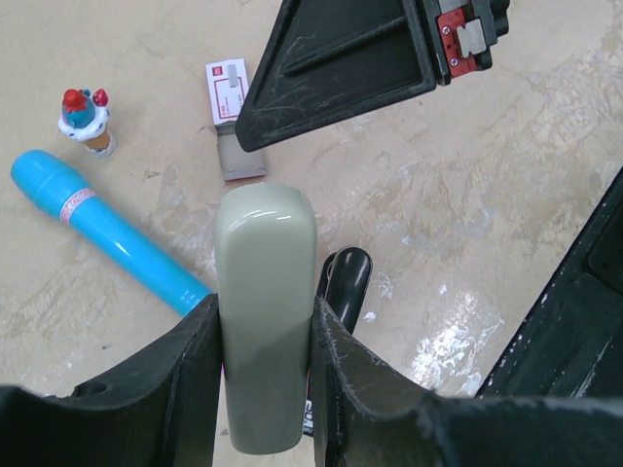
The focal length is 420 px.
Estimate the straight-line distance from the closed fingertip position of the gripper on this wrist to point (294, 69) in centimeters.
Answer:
8.6

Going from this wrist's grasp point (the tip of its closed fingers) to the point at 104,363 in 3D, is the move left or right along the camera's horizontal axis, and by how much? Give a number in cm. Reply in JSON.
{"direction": "left", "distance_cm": 15.7}

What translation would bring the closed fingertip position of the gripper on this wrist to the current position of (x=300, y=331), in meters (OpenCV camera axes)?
(0.012, 0.003, -0.025)

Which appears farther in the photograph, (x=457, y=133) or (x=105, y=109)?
(x=457, y=133)

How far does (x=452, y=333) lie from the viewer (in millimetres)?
367

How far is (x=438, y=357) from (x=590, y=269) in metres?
0.16

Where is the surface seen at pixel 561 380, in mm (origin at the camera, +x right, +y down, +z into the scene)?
(209, 124, 358)

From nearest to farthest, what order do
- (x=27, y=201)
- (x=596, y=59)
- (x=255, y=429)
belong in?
(x=255, y=429) → (x=27, y=201) → (x=596, y=59)

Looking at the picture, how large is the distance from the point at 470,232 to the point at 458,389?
140 mm

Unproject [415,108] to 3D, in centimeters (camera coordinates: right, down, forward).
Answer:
(10.3, -12.5, 42.4)

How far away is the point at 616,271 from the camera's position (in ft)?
1.25

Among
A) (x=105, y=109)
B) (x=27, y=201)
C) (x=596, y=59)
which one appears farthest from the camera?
(x=596, y=59)

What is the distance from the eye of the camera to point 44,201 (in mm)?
332

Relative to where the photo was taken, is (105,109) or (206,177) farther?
(206,177)

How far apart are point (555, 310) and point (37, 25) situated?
57.8 centimetres

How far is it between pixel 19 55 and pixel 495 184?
1.615 ft

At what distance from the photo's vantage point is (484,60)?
13.5 centimetres

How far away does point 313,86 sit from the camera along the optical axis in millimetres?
152

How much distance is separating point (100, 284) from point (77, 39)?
0.855ft

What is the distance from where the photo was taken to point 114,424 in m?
0.05

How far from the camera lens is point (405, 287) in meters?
0.37

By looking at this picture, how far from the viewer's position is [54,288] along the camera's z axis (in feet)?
1.15

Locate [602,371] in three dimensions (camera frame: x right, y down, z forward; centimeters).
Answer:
(24.4, 11.6, 36.0)

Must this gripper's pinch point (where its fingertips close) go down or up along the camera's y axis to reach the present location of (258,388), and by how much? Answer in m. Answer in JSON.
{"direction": "down", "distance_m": 0.023}

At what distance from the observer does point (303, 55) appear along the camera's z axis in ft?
0.49

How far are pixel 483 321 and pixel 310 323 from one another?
0.968ft

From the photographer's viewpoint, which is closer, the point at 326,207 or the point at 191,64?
the point at 326,207
